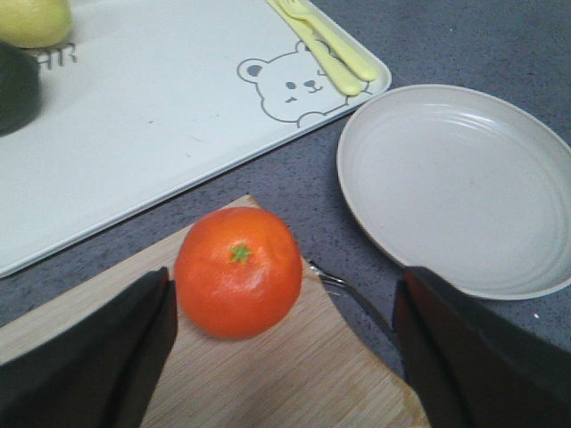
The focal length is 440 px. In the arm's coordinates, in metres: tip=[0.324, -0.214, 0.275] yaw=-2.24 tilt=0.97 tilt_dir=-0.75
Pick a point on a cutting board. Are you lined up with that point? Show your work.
Cutting board: at (165, 93)
Going straight down, the gripper lands at: (241, 412)
Gap right in the picture ≈ -0.080 m
Gap up in the picture ≈ 0.249 m
Picture right, in the arm's axes = (cos(yaw), sin(yaw)) = (cos(-2.24), sin(-2.24)) = (-0.620, -0.784)
Picture up, in the arm's axes = (-sin(yaw), cos(yaw)) = (0.784, -0.620)
Move = gap right · picture right + gap up · picture up = -0.080 · (-0.620, -0.784) + 0.249 · (0.784, -0.620) = (0.245, -0.092) m
Goal = tip + move = (0.324, -0.214) + (0.245, -0.092) = (0.569, -0.306) m
Length of the move = √(0.245² + (-0.092)²) = 0.262 m
Lined up (within 0.02 m)? 0.262 ≥ 0.02, so no
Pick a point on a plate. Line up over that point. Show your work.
Plate: at (455, 178)
Going straight down, the gripper lands at: (241, 412)
Gap right in the picture ≈ 0.160 m
Gap up in the picture ≈ 0.178 m
Picture right, in the arm's axes = (cos(yaw), sin(yaw)) = (cos(-2.24), sin(-2.24)) = (-0.620, -0.784)
Picture up, in the arm's axes = (-sin(yaw), cos(yaw)) = (0.784, -0.620)
Move = gap right · picture right + gap up · picture up = 0.160 · (-0.620, -0.784) + 0.178 · (0.784, -0.620) = (0.040, -0.236) m
Goal = tip + move = (0.324, -0.214) + (0.040, -0.236) = (0.364, -0.450) m
Length of the move = √(0.040² + (-0.236)²) = 0.239 m
Already lined up (within 0.02 m)? 0.239 ≥ 0.02, so no
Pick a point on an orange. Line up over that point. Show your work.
Orange: at (238, 269)
Going straight down, the gripper lands at: (241, 412)
Gap right in the picture ≈ -0.009 m
Gap up in the picture ≈ 0.057 m
Picture right, in the arm's axes = (cos(yaw), sin(yaw)) = (cos(-2.24), sin(-2.24)) = (-0.620, -0.784)
Picture up, in the arm's axes = (-sin(yaw), cos(yaw)) = (0.784, -0.620)
Move = gap right · picture right + gap up · picture up = -0.009 · (-0.620, -0.784) + 0.057 · (0.784, -0.620) = (0.050, -0.028) m
Goal = tip + move = (0.324, -0.214) + (0.050, -0.028) = (0.374, -0.242) m
Length of the move = √(0.050² + (-0.028)²) = 0.057 m
Already lined up (within 0.02 m)? 0.057 ≥ 0.02, so no
